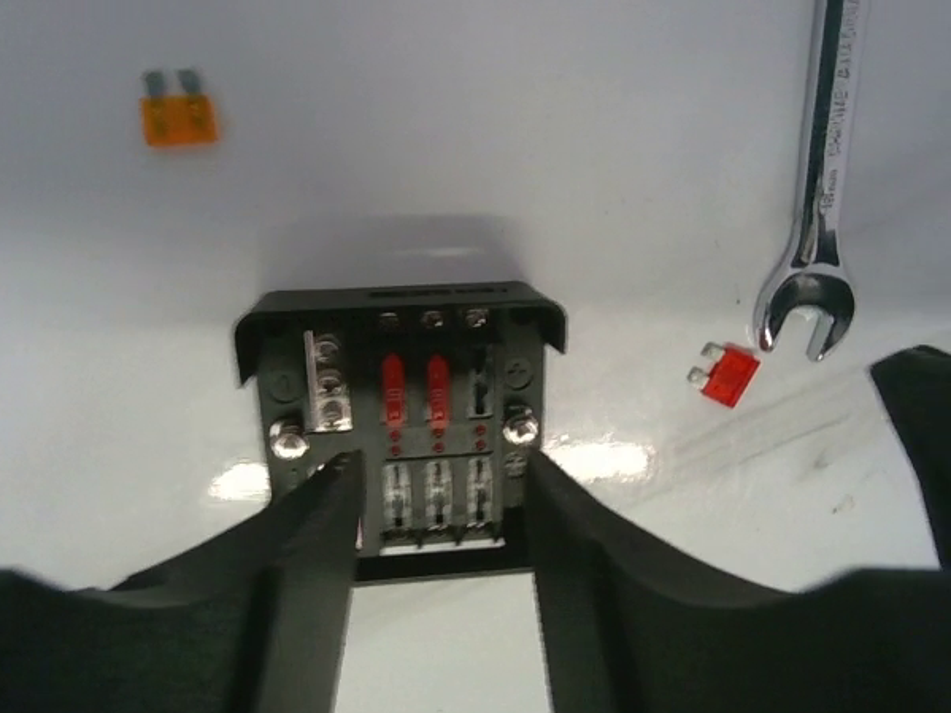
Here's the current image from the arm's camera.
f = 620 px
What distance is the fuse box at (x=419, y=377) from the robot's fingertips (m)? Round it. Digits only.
0.03
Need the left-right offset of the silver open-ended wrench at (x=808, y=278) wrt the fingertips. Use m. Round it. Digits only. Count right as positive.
+0.13
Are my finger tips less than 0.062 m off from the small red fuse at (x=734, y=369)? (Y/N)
N.
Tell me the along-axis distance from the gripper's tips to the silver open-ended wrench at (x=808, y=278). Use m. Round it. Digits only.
0.07
